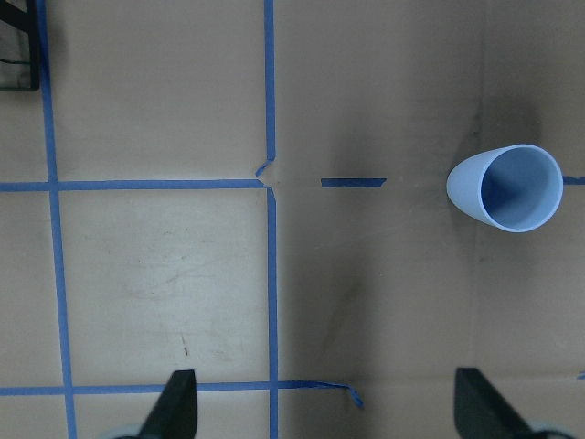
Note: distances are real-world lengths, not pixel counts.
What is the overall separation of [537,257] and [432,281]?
0.420 feet

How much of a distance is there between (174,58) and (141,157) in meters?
0.11

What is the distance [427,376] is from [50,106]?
1.733 ft

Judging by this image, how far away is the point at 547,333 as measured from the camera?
0.51 metres

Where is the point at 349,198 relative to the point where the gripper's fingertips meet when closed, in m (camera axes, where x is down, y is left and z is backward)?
(-0.082, -0.049, -0.320)

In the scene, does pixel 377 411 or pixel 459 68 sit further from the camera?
pixel 377 411

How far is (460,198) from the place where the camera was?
435 millimetres

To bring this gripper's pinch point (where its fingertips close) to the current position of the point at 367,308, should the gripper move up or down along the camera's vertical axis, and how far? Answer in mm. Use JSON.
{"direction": "down", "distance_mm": 47}

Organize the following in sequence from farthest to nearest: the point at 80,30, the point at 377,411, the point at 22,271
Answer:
1. the point at 377,411
2. the point at 22,271
3. the point at 80,30

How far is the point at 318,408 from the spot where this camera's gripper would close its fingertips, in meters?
0.39

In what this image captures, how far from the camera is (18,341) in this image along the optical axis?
486mm

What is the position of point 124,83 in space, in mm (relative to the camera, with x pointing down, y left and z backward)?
(-146, 185, -456)

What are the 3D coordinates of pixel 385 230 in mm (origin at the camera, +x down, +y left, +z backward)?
(13, -102, -487)

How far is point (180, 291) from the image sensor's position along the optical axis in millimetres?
486

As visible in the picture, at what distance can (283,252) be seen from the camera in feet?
1.59

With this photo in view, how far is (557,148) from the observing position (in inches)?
19.06

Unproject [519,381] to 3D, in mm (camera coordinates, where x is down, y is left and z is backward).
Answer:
(199, -273, -515)

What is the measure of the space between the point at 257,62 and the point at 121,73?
147mm

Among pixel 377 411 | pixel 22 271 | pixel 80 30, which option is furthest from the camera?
pixel 377 411

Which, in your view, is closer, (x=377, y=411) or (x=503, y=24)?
(x=503, y=24)

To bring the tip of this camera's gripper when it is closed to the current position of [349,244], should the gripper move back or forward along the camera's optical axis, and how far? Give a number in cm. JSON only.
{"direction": "forward", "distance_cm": 32.7}

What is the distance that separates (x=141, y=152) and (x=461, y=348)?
0.44 metres

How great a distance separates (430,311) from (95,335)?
392 mm

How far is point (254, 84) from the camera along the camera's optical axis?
1.513 ft

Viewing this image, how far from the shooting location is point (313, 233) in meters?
0.48

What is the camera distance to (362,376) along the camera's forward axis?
507 millimetres
